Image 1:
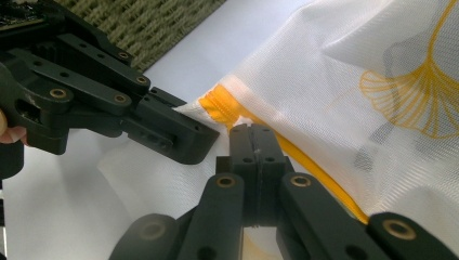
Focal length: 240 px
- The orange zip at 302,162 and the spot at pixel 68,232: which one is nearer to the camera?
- the orange zip at 302,162
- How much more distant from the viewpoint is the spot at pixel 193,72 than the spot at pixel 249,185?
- 13.7 centimetres
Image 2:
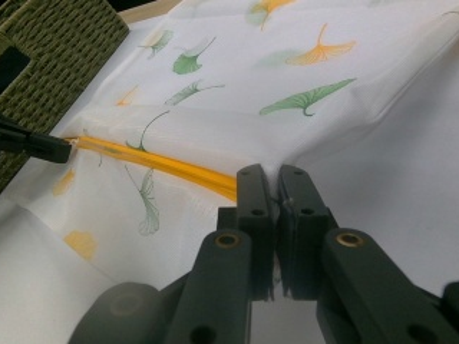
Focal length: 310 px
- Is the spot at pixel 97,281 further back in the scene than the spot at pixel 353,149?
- yep
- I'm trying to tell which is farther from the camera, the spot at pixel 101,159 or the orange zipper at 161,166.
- the spot at pixel 101,159
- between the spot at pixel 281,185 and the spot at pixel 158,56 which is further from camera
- the spot at pixel 158,56
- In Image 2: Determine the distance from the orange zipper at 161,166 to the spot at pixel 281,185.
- 14.3 centimetres
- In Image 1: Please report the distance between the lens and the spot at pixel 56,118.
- 11.2 centimetres
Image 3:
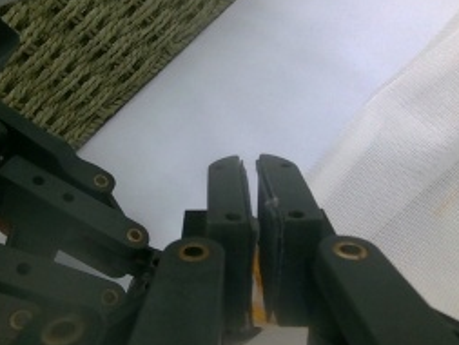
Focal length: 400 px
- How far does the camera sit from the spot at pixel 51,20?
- 18.7 centimetres
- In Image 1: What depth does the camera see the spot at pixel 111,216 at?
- 17.9 centimetres
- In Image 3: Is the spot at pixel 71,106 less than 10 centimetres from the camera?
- nope
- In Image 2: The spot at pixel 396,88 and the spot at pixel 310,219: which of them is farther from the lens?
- the spot at pixel 396,88
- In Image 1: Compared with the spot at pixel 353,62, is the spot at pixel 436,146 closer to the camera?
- yep
